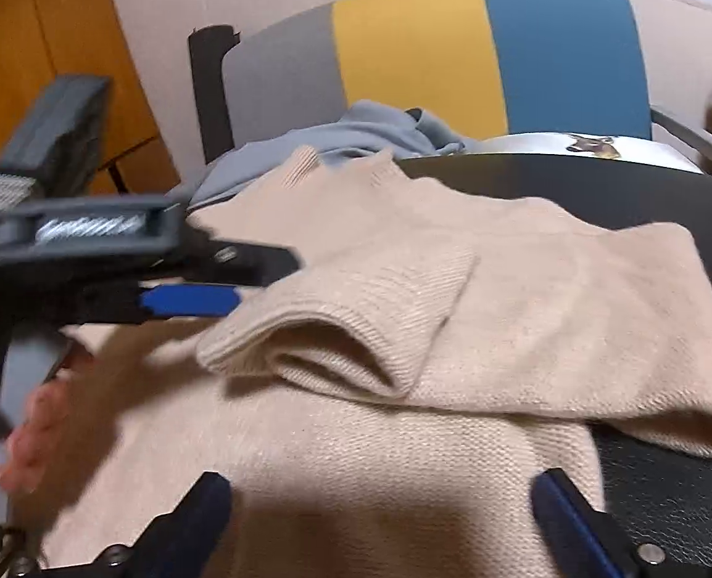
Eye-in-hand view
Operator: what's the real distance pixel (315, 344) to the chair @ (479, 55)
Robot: roughly 89.9 cm
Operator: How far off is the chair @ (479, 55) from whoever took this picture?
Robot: Roughly 74.9 cm from the viewpoint.
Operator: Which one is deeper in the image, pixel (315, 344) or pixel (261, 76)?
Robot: Farther: pixel (261, 76)
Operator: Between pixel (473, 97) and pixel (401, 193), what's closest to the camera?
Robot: Pixel (401, 193).
